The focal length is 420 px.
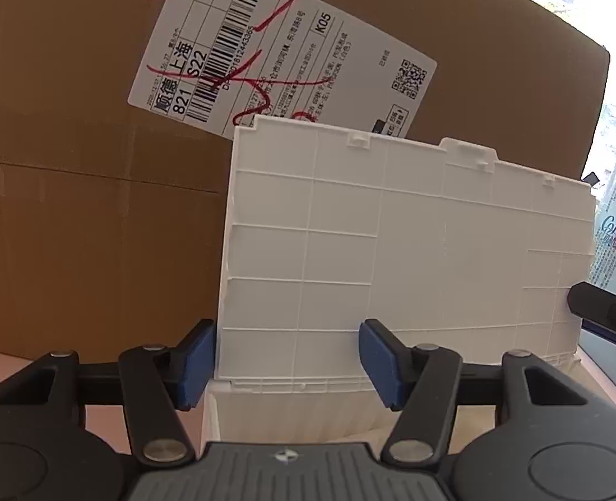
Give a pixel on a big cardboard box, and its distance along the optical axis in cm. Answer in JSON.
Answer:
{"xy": [61, 176], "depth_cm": 17.8}

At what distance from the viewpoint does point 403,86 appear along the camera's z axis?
0.628 ft

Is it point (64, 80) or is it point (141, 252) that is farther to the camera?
point (141, 252)

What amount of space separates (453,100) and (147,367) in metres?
0.188

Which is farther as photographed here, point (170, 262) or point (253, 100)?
point (170, 262)

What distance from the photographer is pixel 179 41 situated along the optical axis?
0.533 ft

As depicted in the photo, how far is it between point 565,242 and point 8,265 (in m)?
0.313

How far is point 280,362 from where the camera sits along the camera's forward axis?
16.4 cm

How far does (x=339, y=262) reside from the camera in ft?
0.544

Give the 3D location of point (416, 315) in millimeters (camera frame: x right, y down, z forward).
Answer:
(47, 28, 176)

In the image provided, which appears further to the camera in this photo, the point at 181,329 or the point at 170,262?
the point at 181,329

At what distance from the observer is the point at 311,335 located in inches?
6.56

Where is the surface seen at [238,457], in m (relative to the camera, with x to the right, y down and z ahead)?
(-0.011, 0.034, 0.062)

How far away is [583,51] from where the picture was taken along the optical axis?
200 millimetres

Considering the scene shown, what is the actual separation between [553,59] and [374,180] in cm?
15.0

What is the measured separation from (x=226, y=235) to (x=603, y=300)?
0.644 feet

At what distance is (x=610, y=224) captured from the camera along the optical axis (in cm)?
40.6

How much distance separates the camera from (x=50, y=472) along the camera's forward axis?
5.0 cm
